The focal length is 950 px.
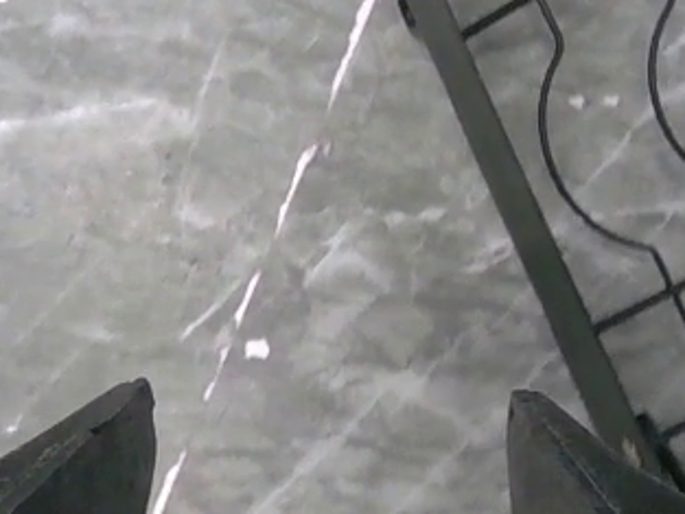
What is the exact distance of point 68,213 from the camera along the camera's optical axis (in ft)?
0.929

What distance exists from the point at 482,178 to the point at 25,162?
0.446 feet

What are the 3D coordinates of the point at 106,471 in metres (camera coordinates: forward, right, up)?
(0.120, -0.030, -0.027)

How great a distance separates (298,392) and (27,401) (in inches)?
3.17

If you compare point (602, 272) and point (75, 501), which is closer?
point (75, 501)

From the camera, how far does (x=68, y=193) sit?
283 millimetres

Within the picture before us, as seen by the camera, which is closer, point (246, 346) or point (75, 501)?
point (75, 501)

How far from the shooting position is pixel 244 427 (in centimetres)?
28.4

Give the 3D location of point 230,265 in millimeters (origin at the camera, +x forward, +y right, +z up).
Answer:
(285, -33, -3)

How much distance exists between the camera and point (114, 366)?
0.283m

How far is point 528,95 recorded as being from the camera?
11.34 inches

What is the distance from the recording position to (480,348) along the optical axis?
0.940 ft

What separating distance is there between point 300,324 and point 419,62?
0.086m

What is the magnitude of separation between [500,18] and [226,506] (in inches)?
6.63

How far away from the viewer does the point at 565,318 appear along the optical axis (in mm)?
276

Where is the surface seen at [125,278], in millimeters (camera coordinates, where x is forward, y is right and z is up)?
(283, -64, -7)

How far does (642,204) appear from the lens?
0.948 feet

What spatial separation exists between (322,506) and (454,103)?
0.418ft

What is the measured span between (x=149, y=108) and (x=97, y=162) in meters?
0.022

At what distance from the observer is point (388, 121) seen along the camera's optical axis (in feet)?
0.940
